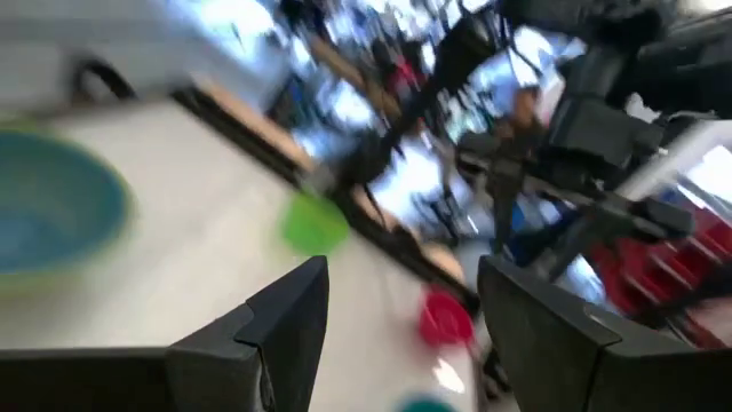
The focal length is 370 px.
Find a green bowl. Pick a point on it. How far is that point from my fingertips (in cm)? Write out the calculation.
Where the fingertips would meet: at (403, 273), depth ≈ 11.0 cm
Green bowl: at (315, 224), depth ≈ 66.1 cm
Ahead = object depth - fingertip depth = 66.1 - 11.0 = 55.1 cm
Right of the fingertips ≈ -10.7 cm
Down from the fingertips ≈ 0.9 cm
Total distance = sqrt(ahead^2 + right^2 + down^2) = sqrt(55.1^2 + (-10.7)^2 + 0.9^2) = 56.1 cm
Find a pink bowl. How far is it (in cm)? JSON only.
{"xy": [444, 319], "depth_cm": 68.0}
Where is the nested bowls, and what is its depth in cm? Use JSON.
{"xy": [46, 218], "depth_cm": 35.5}
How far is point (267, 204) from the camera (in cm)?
66.0
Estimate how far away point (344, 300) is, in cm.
59.5
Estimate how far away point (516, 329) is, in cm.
8.3
